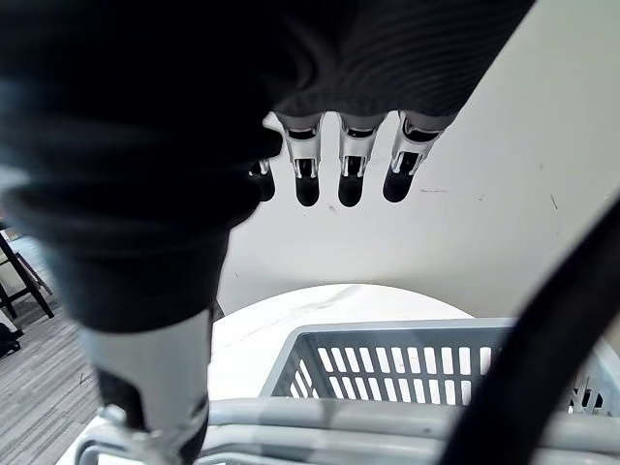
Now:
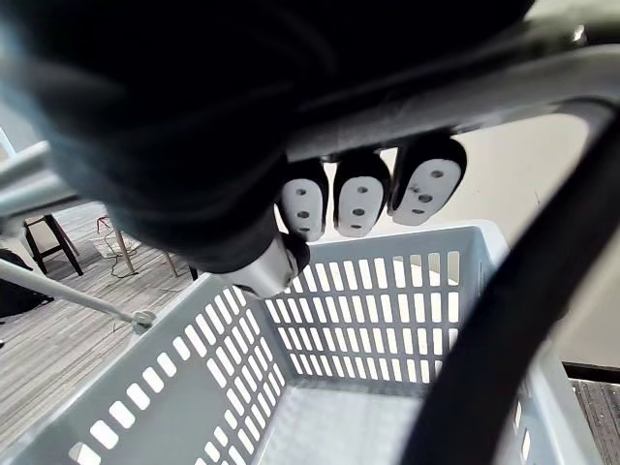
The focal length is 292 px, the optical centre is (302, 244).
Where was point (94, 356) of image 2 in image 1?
[57, 415]
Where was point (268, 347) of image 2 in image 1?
out of view
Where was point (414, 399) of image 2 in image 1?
out of view
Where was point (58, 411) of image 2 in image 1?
out of view
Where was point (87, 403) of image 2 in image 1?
out of view
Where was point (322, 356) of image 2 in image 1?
out of view
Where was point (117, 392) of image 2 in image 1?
out of view
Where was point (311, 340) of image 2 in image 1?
out of view
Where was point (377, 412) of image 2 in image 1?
out of view
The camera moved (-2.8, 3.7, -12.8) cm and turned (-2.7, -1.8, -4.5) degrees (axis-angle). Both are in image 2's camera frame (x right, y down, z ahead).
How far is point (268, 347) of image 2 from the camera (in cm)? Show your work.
Match in image 1: out of view, so can't triangulate
Depth ≈ 35.8 cm
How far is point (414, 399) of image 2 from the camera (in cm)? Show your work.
Match in image 1: out of view, so can't triangulate
Depth ≈ 31.7 cm
